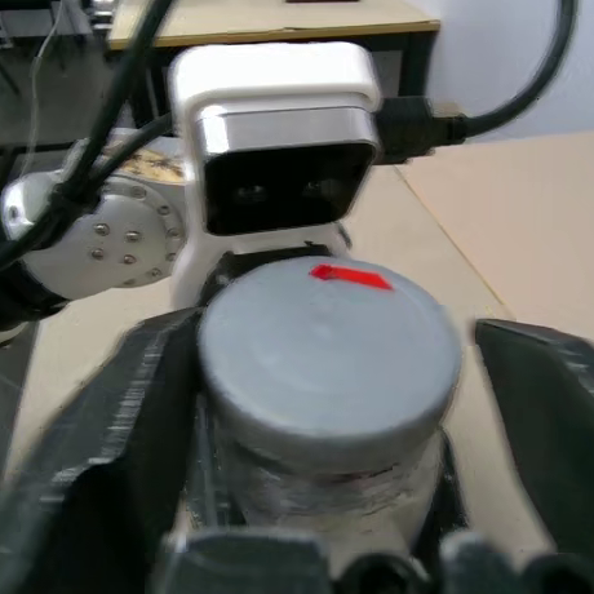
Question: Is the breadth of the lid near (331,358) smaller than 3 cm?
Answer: no

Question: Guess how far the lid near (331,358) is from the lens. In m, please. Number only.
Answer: 0.085

